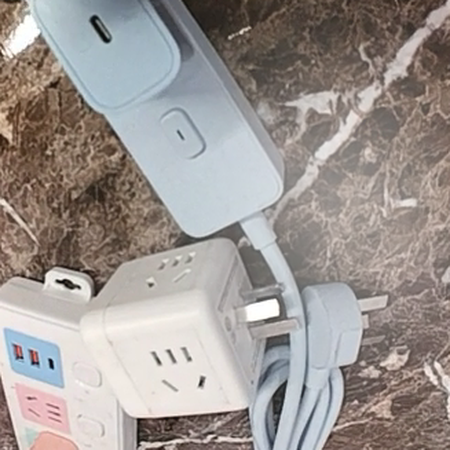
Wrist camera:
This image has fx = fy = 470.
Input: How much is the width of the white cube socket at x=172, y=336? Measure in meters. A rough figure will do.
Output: 0.07 m
